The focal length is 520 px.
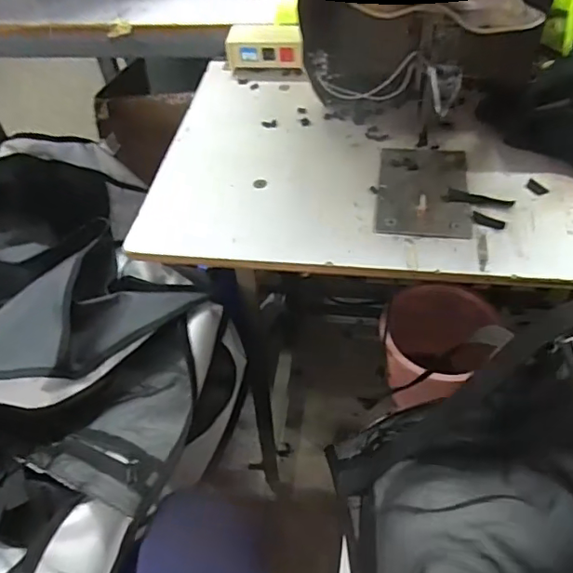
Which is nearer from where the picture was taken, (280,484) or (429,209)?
(429,209)

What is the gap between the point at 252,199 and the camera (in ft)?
1.88

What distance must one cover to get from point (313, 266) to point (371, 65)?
1.143 feet

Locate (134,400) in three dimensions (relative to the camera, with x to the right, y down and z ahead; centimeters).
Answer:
(-18.3, 13.7, 63.2)

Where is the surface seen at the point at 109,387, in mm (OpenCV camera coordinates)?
(-223, 127, 661)

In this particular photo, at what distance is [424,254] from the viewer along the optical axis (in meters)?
0.50

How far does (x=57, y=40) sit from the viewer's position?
79.4 cm

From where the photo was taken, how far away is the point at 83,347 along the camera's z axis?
0.67 metres

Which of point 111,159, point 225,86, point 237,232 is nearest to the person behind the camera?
point 237,232

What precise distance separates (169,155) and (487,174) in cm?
36.3

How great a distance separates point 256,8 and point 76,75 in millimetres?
1820

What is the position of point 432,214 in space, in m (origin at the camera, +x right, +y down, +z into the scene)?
(0.148, -0.073, 0.533)

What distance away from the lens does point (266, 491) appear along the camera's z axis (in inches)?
40.85

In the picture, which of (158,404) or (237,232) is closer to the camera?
(237,232)

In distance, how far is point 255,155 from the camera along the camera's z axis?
618 mm

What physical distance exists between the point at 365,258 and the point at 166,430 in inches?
11.44

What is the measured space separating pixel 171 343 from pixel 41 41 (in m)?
0.51

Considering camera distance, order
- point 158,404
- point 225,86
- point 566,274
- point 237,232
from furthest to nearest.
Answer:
1. point 225,86
2. point 158,404
3. point 237,232
4. point 566,274

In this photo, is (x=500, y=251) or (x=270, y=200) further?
(x=270, y=200)

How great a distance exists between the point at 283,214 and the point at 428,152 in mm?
187

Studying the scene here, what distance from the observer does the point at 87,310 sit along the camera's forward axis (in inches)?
26.40

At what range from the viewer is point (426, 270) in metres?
0.49

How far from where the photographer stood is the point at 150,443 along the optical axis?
573 mm
